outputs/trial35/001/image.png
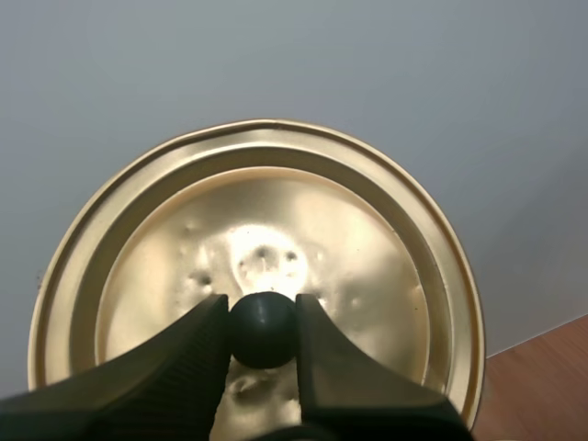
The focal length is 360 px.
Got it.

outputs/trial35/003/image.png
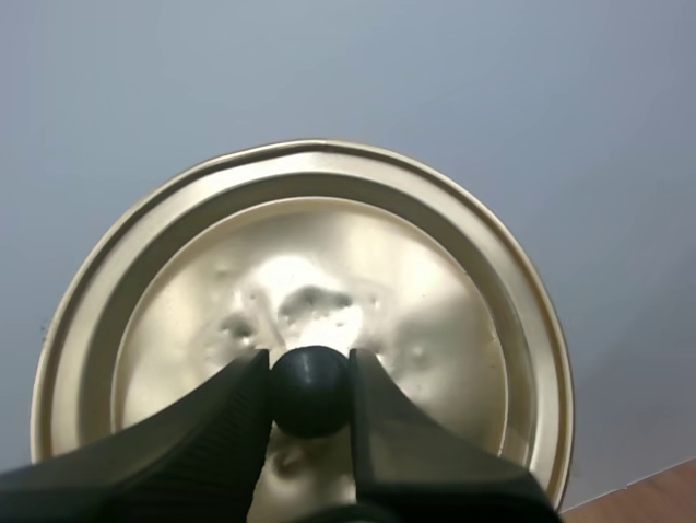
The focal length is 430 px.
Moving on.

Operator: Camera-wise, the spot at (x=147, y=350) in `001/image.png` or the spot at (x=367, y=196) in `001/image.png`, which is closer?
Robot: spot at (x=147, y=350) in `001/image.png`
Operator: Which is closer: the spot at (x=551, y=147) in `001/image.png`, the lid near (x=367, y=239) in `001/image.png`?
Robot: lid near (x=367, y=239) in `001/image.png`
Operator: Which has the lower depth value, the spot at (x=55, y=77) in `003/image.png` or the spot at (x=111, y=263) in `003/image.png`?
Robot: spot at (x=111, y=263) in `003/image.png`
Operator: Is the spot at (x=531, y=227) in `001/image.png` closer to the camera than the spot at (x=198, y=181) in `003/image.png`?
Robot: no
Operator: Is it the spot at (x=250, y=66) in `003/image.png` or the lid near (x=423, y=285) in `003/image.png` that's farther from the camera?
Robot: spot at (x=250, y=66) in `003/image.png`
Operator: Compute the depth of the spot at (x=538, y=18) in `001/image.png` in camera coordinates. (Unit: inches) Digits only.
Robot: 10.9
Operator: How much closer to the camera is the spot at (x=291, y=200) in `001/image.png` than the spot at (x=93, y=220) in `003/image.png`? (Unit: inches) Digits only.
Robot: 6.2
